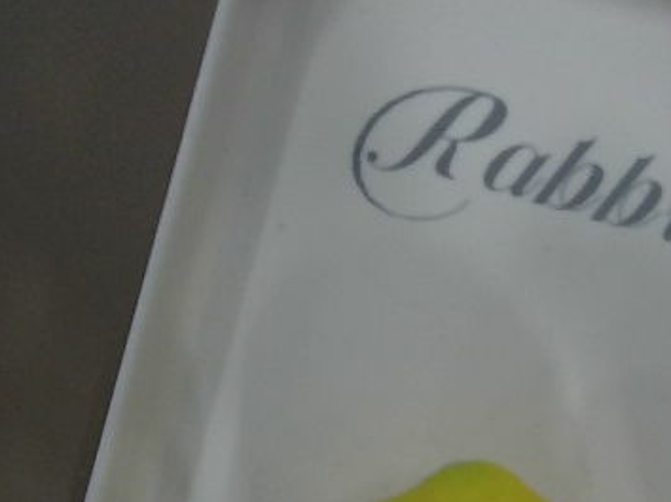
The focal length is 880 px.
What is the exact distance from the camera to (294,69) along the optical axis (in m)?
0.172

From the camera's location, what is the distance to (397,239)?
0.563 ft

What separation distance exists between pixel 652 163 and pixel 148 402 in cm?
10.7

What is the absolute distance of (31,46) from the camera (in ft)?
0.598

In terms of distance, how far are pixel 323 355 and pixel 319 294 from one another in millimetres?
12

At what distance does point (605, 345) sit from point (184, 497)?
8.9 cm

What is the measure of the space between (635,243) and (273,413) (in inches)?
3.08

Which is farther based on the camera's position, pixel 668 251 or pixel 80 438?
pixel 80 438

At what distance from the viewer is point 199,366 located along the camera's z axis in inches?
7.03

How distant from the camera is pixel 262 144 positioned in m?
0.174

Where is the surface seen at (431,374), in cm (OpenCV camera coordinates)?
(1.9, 2.4, 17.3)

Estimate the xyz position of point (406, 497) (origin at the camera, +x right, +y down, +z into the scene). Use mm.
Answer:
(12, 41, 150)

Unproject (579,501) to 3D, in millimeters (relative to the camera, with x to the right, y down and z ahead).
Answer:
(47, 49, 170)

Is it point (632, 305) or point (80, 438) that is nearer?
point (632, 305)

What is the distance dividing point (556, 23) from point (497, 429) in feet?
0.260

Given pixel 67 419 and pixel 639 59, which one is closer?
pixel 639 59

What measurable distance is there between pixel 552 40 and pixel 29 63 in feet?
0.342

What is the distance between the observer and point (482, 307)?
17.0 centimetres

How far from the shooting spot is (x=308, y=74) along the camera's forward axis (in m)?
0.172

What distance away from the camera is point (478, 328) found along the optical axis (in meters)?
0.170

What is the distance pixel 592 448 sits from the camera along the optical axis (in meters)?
0.168
